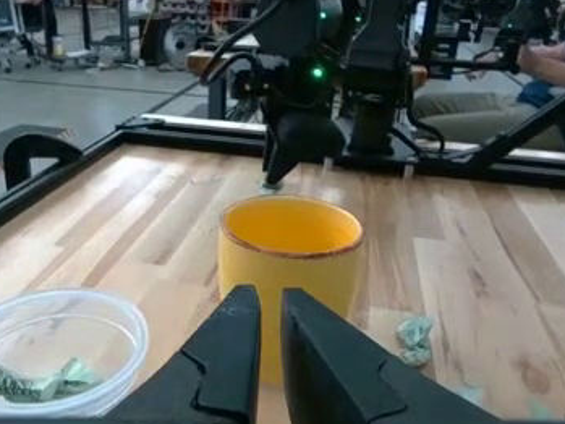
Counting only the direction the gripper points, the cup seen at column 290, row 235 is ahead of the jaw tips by 22.7 cm.
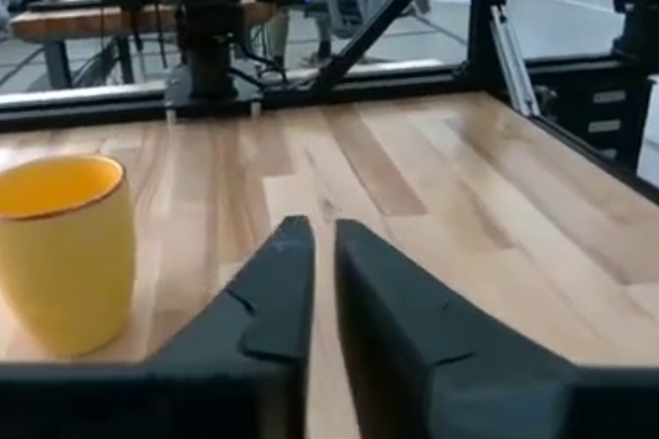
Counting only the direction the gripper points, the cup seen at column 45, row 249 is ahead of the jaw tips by 17.4 cm.
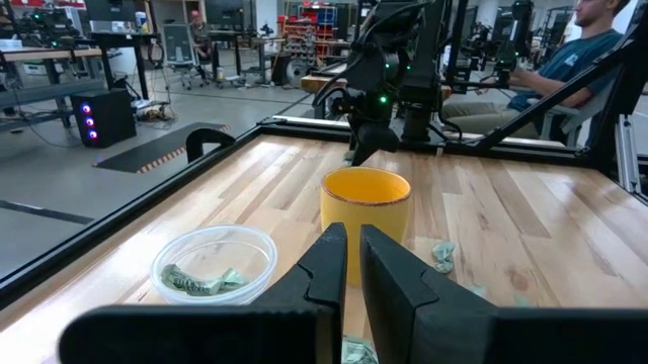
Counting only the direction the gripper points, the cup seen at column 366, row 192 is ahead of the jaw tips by 22.7 cm.
